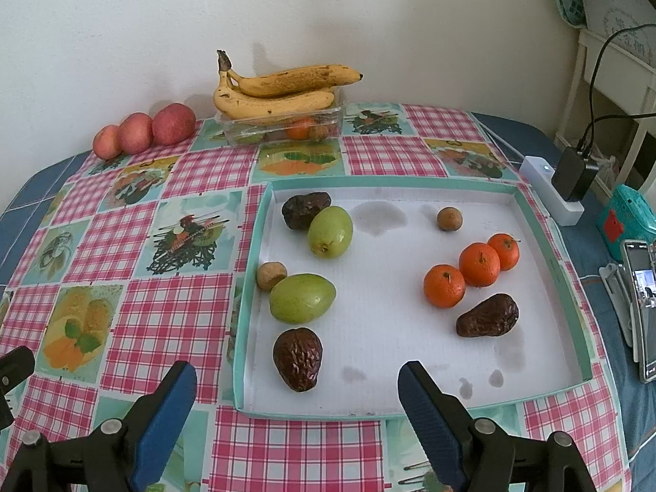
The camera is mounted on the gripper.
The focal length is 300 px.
Input: Approaching the orange @ (443, 284) to sweep it over to the smooth green fruit @ (300, 298): come at it from the right or left, in camera terms?
Output: right
Input: From the camera's viewpoint, should the smooth green fruit @ (300, 298) be moved left or right to close the sideways gap to the orange @ (443, 284)?
Output: right
